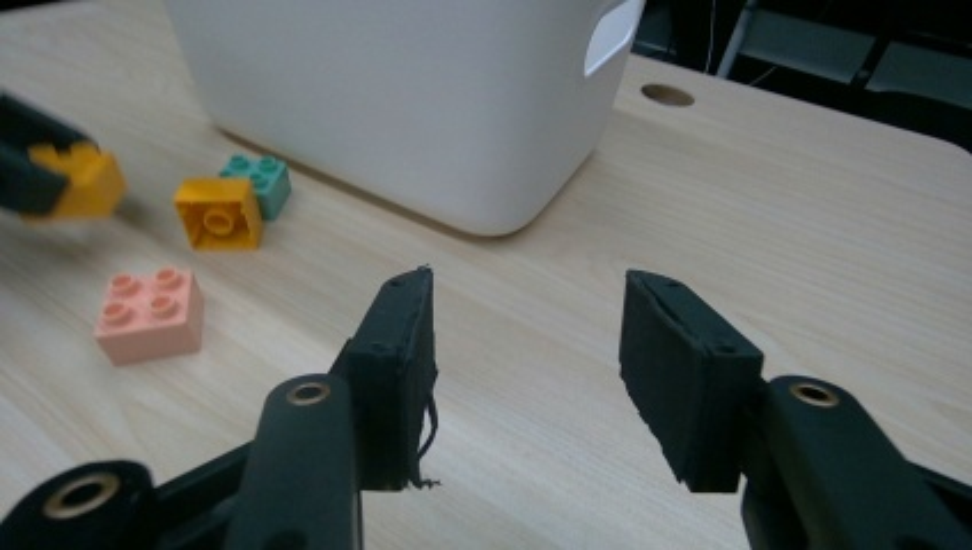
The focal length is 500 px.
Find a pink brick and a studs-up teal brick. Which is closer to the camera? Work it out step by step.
Pink brick: pixel (150, 321), depth ≈ 19.1 cm
Studs-up teal brick: pixel (264, 170), depth ≈ 27.2 cm
Comparison: 19.1 < 27.2
Answer: pink brick
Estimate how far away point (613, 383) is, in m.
0.214
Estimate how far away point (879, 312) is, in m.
0.263
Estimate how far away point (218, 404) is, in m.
0.190
